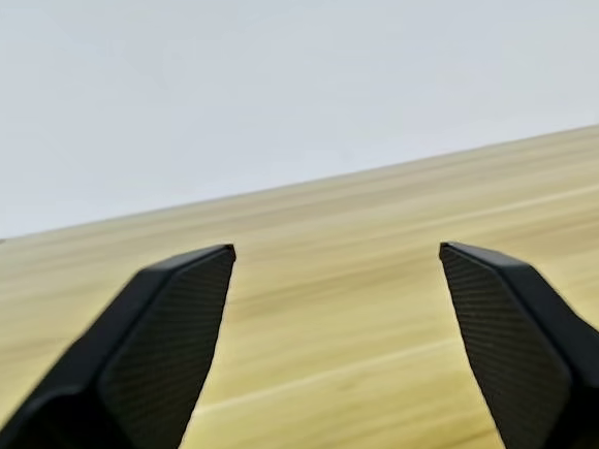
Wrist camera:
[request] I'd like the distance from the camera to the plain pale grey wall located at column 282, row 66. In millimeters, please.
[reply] 486 millimeters
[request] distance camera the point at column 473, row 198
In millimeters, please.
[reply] 416 millimeters
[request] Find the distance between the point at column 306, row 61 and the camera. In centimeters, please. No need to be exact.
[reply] 49 centimeters
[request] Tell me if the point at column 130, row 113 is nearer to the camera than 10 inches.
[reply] Nope
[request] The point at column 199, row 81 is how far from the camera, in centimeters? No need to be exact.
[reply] 48 centimeters
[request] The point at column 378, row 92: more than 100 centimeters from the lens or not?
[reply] Nope
